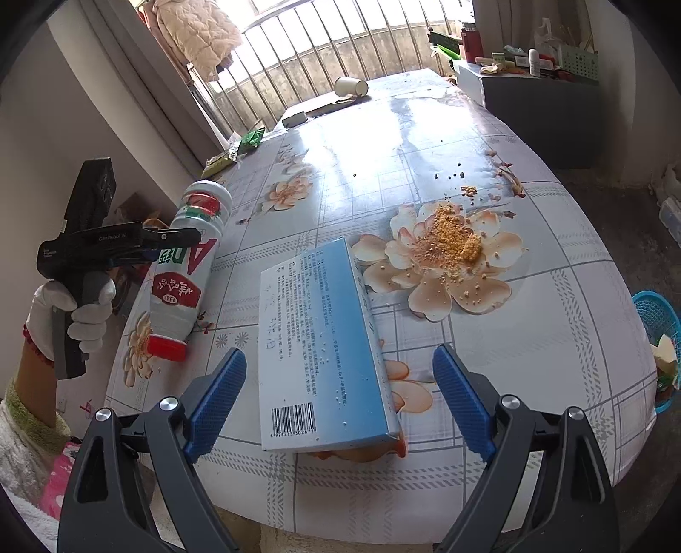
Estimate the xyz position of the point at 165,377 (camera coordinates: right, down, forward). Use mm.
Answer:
(-177, 99, 215)

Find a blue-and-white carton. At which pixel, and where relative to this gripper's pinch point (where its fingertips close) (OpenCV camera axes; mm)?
(327, 353), offset (-6, 1, 6)

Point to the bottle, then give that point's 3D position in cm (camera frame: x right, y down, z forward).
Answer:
[187,264], at (-14.6, -1.8, 22.5)

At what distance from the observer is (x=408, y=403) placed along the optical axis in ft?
0.436

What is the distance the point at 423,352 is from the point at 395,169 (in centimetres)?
20.2

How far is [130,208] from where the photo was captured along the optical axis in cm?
105.9

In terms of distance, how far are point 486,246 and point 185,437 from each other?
0.201 m

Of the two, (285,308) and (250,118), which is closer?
(285,308)

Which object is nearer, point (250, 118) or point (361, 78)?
point (361, 78)

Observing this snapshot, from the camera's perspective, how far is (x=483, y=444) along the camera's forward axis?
6.0 cm

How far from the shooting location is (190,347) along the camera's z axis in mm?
226

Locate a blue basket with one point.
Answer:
(659, 332)

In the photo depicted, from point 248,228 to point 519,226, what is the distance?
0.287 metres

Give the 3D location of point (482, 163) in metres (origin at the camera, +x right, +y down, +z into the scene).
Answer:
(0.147, -0.121, 0.216)

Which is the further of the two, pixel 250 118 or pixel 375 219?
pixel 250 118

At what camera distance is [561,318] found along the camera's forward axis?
11.6 cm

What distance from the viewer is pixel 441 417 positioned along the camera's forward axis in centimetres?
12.1

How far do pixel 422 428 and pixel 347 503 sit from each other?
0.062 meters

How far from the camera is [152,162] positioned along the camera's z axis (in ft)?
3.101

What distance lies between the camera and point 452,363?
94mm
